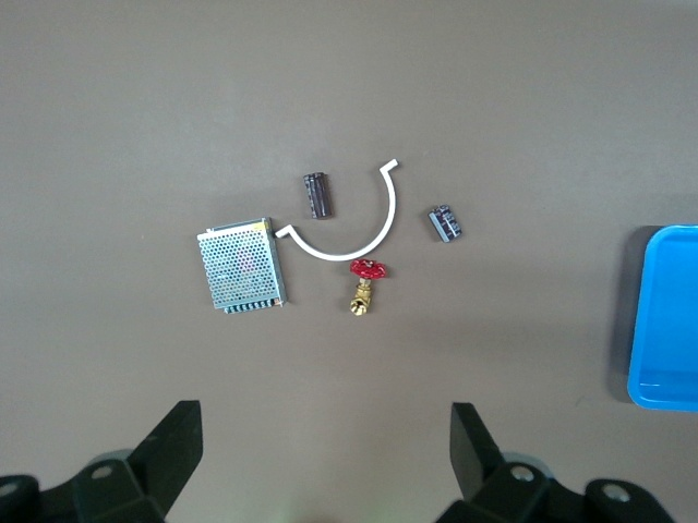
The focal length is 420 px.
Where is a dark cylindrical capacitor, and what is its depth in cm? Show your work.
Location: (317, 196)
Endpoints: (314, 173), (323, 218)
Span in the image = sqrt((323 - 314)**2 + (218 - 173)**2) = 46 px
True span ~ 6.3 cm
Depth = focal length * true span / span in the image = 420 * 6.3 / 46 = 57.5 cm
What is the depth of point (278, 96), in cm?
59.5
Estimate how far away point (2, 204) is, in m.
0.639
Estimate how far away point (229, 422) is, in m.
0.673
